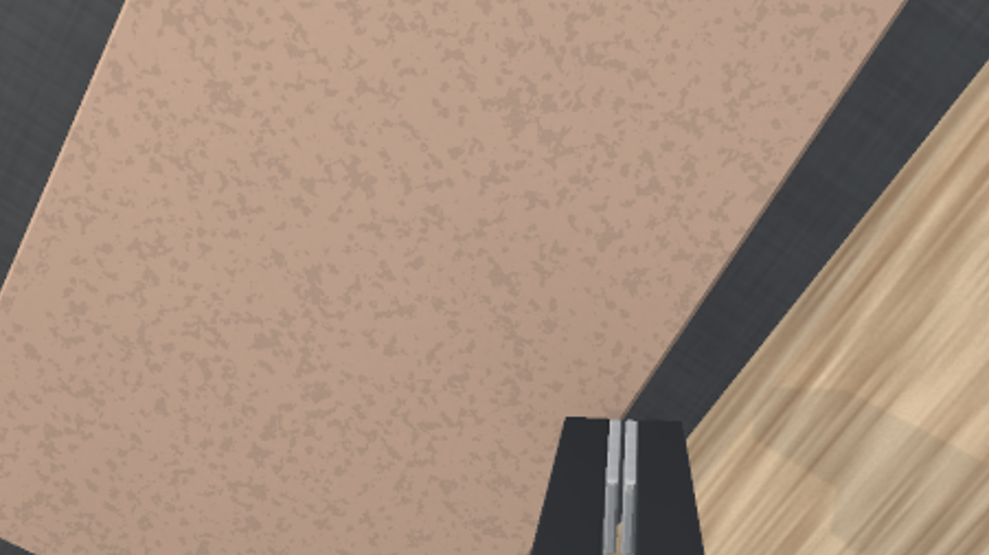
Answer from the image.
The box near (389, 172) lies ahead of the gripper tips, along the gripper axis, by 0.01 metres.
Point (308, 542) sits 0.06 metres from the gripper's fingertips.
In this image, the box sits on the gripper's left.
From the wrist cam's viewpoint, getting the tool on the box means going up.
